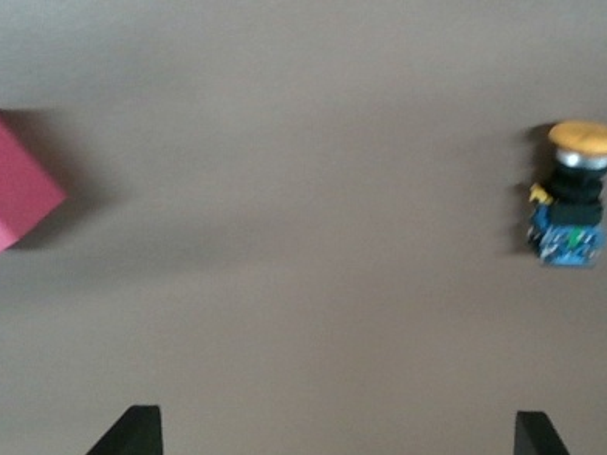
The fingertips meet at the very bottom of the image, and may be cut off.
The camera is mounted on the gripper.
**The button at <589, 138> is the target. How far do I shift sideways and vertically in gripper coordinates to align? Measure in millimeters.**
right: 120 and up: 90

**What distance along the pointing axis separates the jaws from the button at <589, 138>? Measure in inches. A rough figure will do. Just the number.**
6

